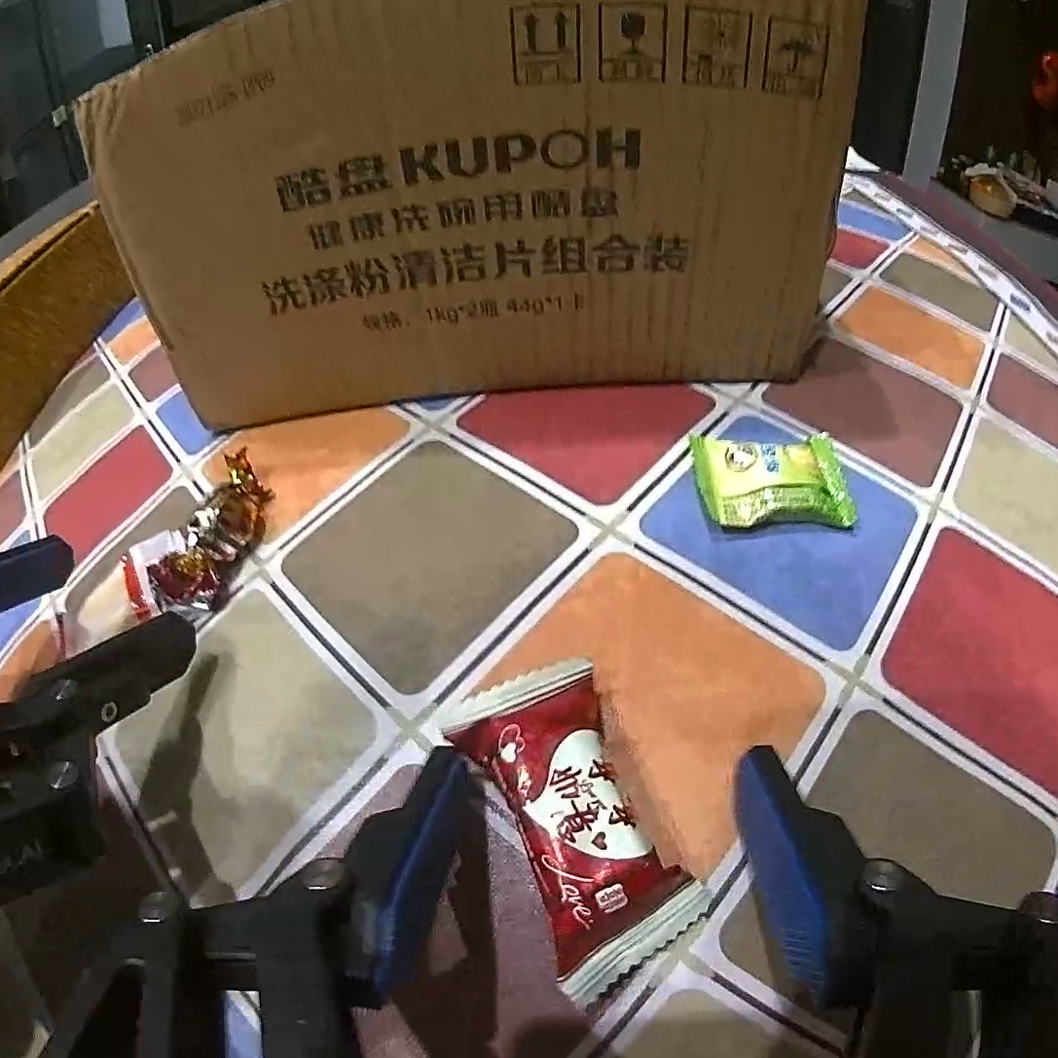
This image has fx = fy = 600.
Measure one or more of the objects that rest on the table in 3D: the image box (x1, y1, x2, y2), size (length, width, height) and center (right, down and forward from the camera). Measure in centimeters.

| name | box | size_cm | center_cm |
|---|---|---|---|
| red candy packet | [439, 660, 709, 1004] | [6.2, 3.2, 1.9] | [0.8, 5.7, 10.4] |

